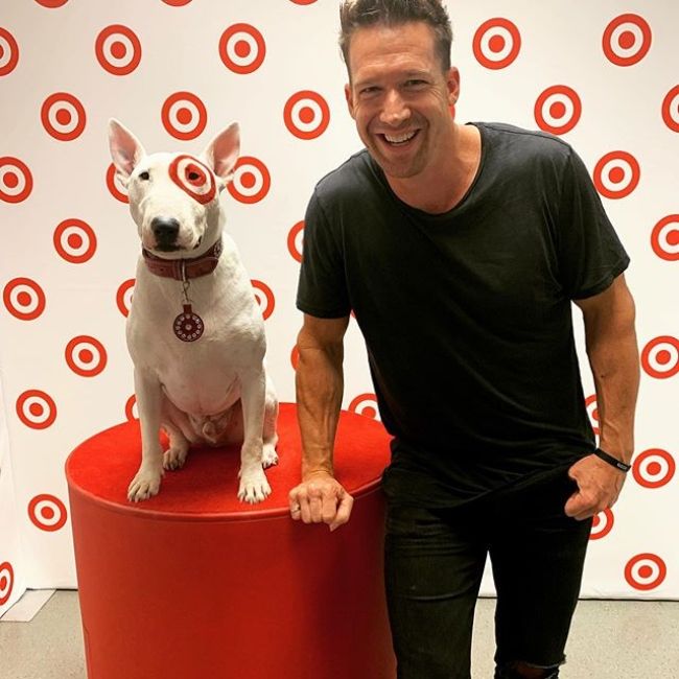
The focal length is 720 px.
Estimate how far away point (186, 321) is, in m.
1.14
